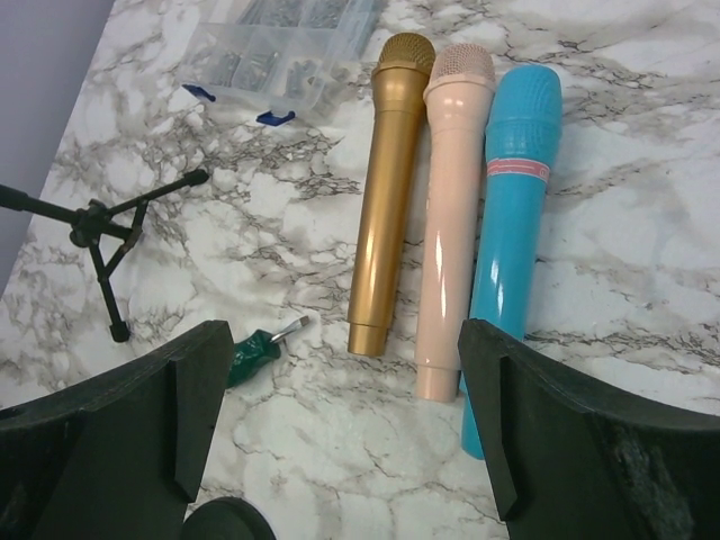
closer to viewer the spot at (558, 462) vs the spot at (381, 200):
The spot at (558, 462).
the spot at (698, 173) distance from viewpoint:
9.6 inches.
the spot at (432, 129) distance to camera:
11.6 inches.
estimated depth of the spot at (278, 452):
13.5 inches.
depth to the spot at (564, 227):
10.8 inches.
